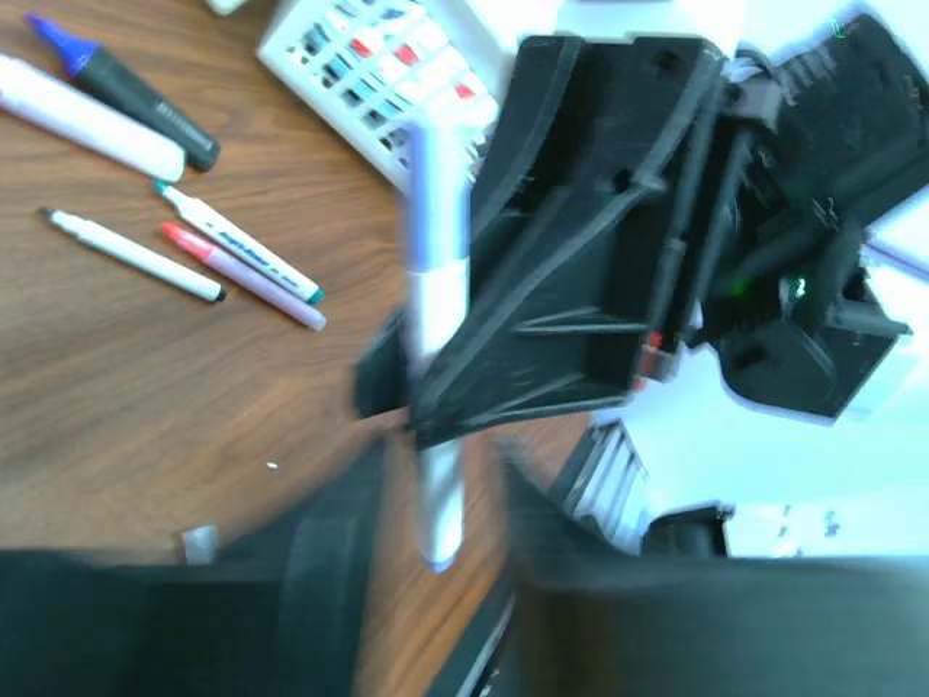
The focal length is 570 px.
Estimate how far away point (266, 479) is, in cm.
29.4
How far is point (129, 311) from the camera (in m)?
0.266
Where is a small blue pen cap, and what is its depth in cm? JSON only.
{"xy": [76, 51], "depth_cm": 27.5}
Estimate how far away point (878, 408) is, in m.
0.262
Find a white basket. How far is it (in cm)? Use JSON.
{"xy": [366, 61], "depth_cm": 39.1}
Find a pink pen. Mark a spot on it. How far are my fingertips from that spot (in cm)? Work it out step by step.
Where the fingertips would meet: at (442, 446), depth ≈ 14.8 cm
Pink pen: at (208, 253), depth ≈ 30.4 cm
Ahead = object depth - fingertip depth = 30.4 - 14.8 = 15.6 cm
Right of the fingertips ≈ -13.5 cm
Down from the fingertips ≈ -7.8 cm
Straight-line distance = sqrt(ahead^2 + right^2 + down^2) = sqrt(15.6^2 + (-13.5)^2 + (-7.8)^2) = 22.1 cm
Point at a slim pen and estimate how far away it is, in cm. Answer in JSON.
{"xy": [84, 231], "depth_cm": 25.6}
